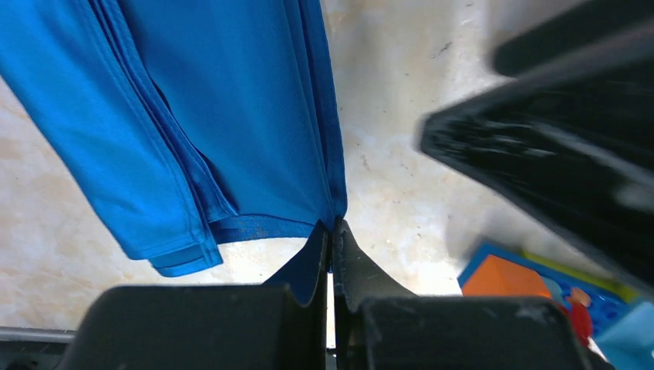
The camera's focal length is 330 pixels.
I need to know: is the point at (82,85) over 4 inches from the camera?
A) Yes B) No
A) Yes
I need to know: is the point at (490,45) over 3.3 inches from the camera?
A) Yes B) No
A) Yes
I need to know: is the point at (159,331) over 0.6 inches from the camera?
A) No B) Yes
B) Yes
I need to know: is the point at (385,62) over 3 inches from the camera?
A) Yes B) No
A) Yes
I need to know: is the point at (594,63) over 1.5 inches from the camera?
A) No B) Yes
B) Yes
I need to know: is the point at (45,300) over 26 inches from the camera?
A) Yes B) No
B) No
